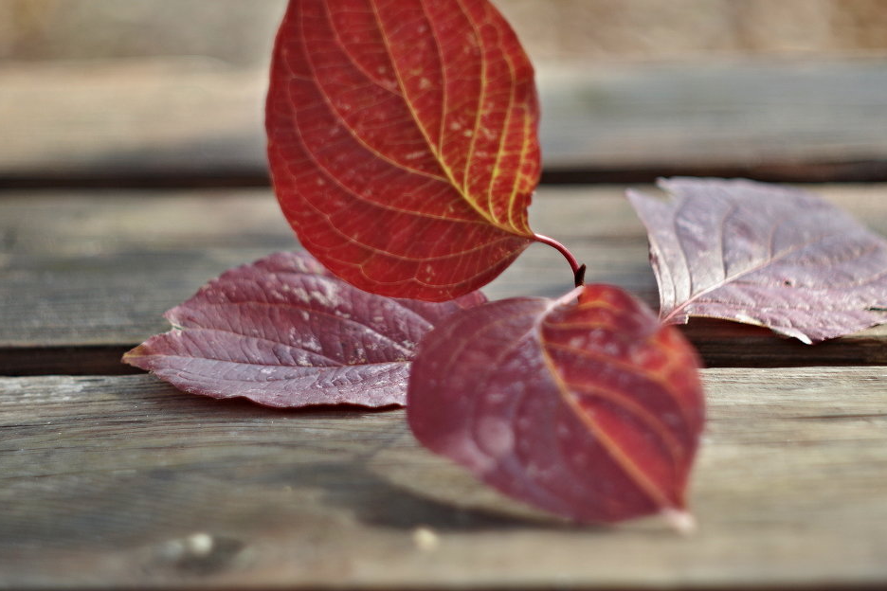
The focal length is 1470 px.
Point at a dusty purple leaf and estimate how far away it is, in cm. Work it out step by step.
Pixel: (292, 336)
Endpoints: (124, 357), (482, 299)
Size in pixels = sqrt((482 - 124)^2 + (357 - 299)^2) = 363 px
Actual size ≈ 6.3 cm
Distance from the camera = focal length * actual size / size in pixels = 1470 * 6.3 / 363 = 25.5 cm
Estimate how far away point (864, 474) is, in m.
0.223
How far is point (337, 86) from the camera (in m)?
0.228
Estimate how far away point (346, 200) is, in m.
0.235
